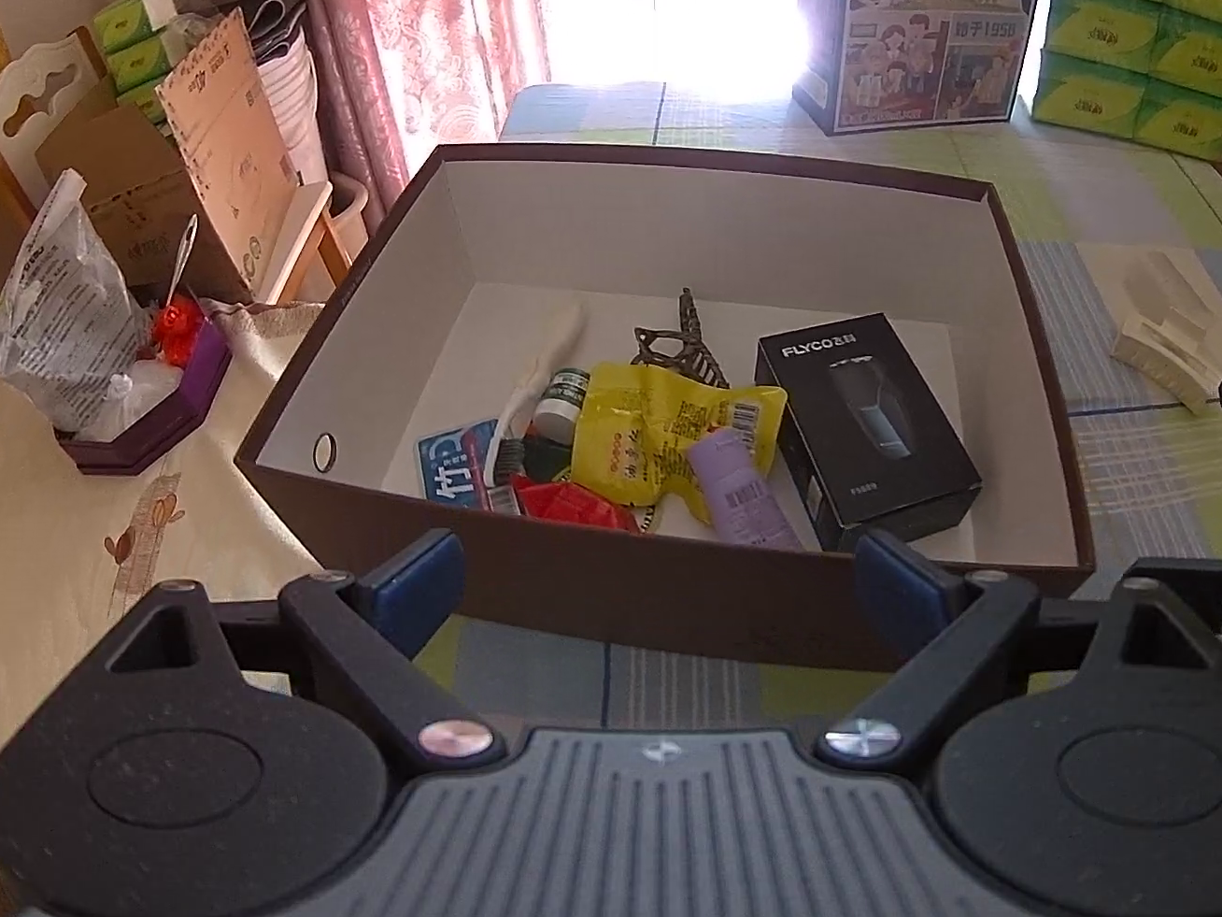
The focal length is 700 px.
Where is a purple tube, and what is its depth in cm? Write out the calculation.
Pixel: (745, 509)
Edges: (711, 515), (767, 485)
Size in pixels = sqrt((767 - 711)^2 + (515 - 485)^2) = 64 px
Actual size ≈ 3.0 cm
Distance = focal length * actual size / size in pixels = 700 * 3.0 / 64 = 32.8 cm
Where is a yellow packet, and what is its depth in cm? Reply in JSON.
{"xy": [640, 412], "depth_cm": 37.0}
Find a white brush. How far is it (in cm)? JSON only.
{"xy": [568, 324], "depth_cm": 43.3}
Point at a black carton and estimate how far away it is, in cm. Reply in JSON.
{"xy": [873, 454], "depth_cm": 32.9}
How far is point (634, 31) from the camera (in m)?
1.571
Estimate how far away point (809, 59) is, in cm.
60.2
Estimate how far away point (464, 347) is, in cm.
44.6
